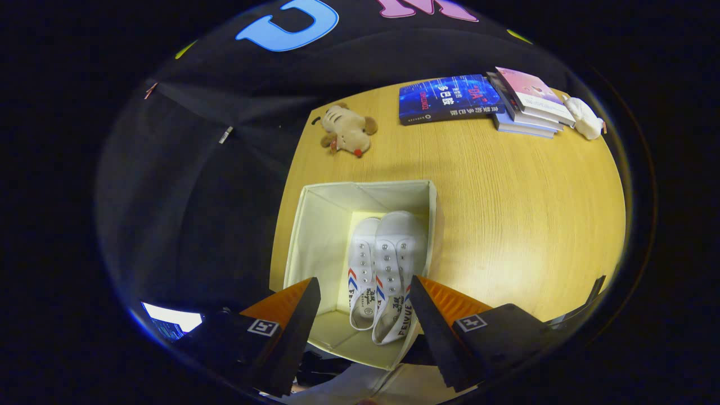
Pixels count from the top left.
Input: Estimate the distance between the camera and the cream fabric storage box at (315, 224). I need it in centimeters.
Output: 30.2cm
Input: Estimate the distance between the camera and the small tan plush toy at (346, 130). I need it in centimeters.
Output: 43.9cm
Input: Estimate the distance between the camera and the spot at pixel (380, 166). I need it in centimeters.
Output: 42.9cm
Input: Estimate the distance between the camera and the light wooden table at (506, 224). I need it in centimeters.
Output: 26.3cm
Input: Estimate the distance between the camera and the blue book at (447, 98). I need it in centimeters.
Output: 33.6cm
